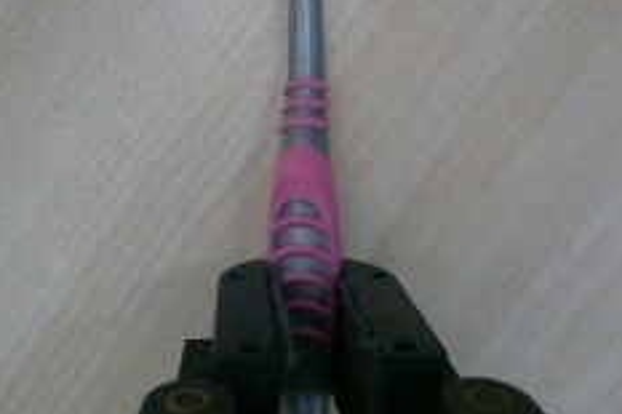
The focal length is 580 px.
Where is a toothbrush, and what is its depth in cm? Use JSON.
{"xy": [305, 244], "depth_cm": 8.8}
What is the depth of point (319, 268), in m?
0.09
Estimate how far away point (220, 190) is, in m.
0.11
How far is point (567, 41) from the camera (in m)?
0.11
